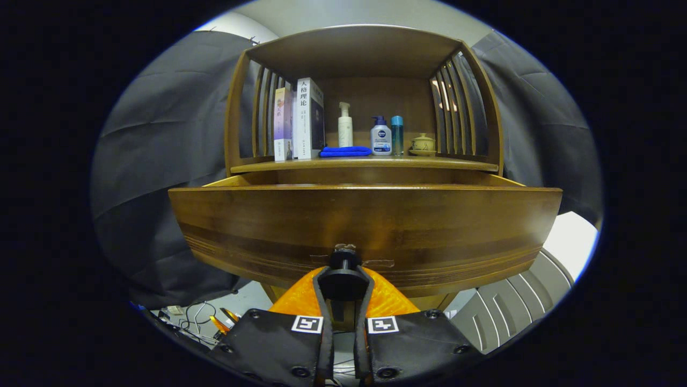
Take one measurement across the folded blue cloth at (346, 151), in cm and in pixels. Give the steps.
Real size ~ 13.6 cm
Edges: (320, 152), (372, 151)
Size in pixels = sqrt((372 - 320)**2 + (152 - 151)**2) = 52 px
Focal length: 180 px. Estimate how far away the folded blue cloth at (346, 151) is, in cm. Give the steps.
Depth = focal length * real size / size in pixels = 180 * 13.6 / 52 = 47.1 cm
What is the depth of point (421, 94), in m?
0.490
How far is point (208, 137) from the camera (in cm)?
63.4
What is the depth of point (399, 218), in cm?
13.9
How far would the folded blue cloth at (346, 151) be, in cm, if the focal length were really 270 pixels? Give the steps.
Depth = focal length * real size / size in pixels = 270 * 13.6 / 52 = 70.6 cm
